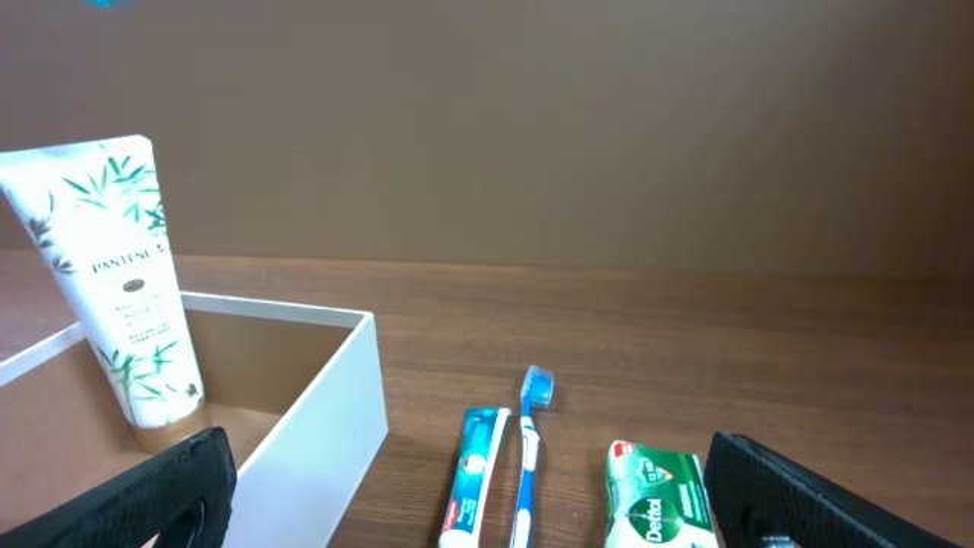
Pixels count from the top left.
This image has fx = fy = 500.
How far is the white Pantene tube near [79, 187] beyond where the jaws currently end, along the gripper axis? 19.7 centimetres
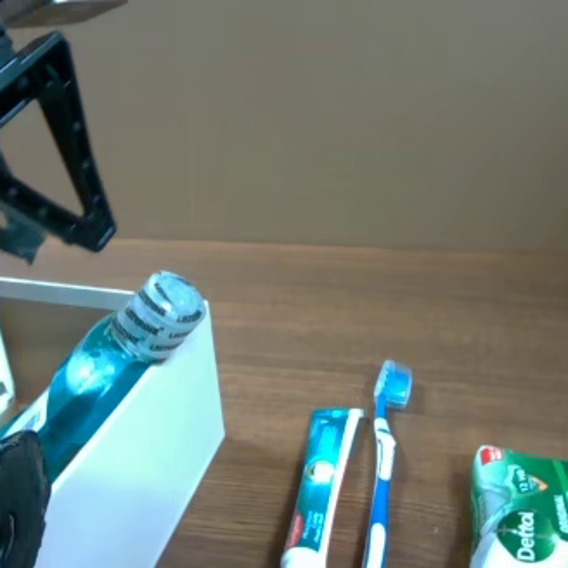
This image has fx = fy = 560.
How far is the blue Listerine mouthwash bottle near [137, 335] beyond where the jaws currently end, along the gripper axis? 14.1 centimetres
